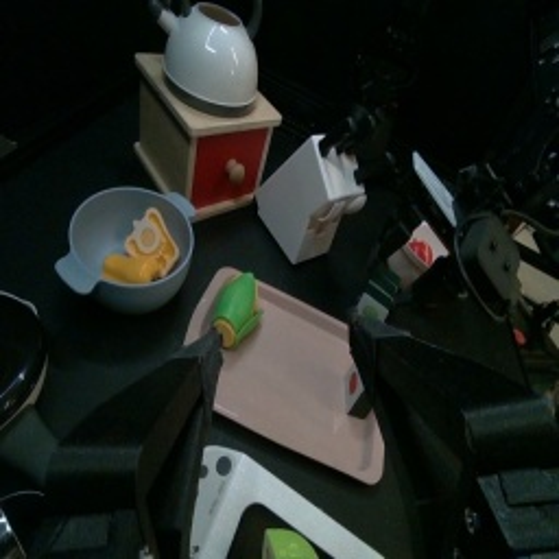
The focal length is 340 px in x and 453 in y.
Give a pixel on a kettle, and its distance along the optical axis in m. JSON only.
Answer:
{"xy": [212, 62], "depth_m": 0.450}

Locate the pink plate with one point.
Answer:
(306, 383)

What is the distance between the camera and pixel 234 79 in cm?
46.4

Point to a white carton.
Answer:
(317, 197)

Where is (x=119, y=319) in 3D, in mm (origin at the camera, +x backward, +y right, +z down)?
(-400, -189, 33)

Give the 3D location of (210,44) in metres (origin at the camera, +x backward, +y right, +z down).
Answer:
(-0.448, -0.092, -0.235)

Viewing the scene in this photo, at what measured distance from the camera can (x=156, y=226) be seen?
429 mm

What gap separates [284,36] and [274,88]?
9.1cm

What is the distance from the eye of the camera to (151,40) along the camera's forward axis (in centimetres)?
71.7

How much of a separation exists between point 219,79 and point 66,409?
0.346 metres

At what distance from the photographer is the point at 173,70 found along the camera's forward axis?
0.464 meters

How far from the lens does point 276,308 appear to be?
48.0 centimetres

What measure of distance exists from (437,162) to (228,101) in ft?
1.985

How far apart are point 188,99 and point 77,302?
245mm

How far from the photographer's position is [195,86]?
0.458 metres

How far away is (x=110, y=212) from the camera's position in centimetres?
43.1

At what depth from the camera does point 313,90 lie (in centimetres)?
84.3

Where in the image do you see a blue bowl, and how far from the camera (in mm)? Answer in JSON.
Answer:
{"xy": [121, 241], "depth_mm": 444}
